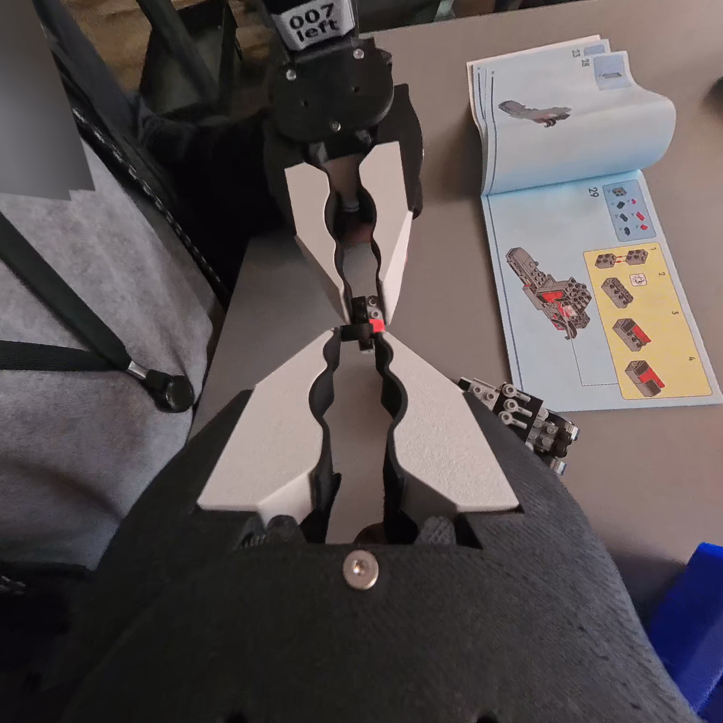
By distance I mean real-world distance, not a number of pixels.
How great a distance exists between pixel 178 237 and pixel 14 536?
241 millimetres

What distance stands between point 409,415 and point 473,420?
18 mm

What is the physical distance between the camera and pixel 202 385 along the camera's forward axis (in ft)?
0.930

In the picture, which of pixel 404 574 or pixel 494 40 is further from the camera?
pixel 494 40

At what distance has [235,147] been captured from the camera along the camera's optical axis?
27.0 cm

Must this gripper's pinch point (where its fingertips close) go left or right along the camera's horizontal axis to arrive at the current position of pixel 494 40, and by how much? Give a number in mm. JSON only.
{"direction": "right", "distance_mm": 144}

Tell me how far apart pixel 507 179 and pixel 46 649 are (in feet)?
1.529

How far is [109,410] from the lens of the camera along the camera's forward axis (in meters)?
0.210

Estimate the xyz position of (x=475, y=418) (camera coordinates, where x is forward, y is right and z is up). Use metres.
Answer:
(0.087, 0.033, -0.016)

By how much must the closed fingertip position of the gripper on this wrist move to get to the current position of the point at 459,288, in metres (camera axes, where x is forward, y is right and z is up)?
(0.105, 0.085, 0.048)

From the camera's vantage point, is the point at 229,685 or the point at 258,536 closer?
the point at 229,685

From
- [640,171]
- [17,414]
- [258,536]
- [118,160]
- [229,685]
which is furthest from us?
[640,171]

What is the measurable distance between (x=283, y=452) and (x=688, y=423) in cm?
26.7

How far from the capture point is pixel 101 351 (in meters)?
0.200

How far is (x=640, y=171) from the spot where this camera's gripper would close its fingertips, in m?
0.290

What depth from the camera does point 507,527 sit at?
61 millimetres

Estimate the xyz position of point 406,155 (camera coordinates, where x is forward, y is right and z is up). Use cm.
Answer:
(17.1, 2.6, 11.6)

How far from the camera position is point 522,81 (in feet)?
0.990

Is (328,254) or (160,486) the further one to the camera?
(328,254)

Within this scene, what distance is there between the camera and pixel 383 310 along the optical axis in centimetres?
17.8

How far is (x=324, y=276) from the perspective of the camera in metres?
0.178

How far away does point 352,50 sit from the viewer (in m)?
0.172

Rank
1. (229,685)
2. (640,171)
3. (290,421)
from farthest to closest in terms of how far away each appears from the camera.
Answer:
1. (640,171)
2. (290,421)
3. (229,685)

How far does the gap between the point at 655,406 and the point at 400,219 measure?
0.212 m

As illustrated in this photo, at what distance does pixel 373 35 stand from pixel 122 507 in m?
0.555

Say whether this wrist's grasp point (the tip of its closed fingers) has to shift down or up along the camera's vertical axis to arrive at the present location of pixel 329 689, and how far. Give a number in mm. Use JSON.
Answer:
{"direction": "down", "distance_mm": 57}

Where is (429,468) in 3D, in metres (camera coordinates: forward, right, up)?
(0.072, 0.016, -0.025)
